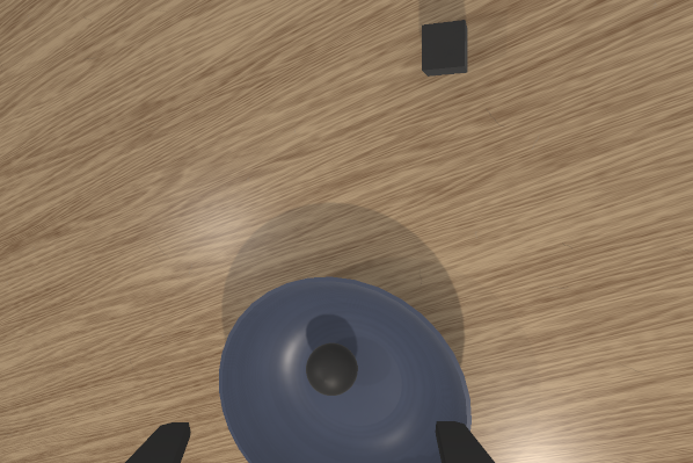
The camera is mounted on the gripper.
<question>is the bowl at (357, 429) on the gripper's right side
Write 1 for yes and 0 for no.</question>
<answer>1</answer>
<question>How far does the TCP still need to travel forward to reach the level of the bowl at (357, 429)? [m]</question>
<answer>0.203m from the fingertips.</answer>
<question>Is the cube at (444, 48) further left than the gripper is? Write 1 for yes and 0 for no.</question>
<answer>0</answer>
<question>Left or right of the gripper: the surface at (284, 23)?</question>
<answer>Left, no doubt.</answer>
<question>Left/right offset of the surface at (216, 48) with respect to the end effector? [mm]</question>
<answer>Probably 89mm left.</answer>
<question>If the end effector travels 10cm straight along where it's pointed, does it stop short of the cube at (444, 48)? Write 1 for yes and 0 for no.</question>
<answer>1</answer>
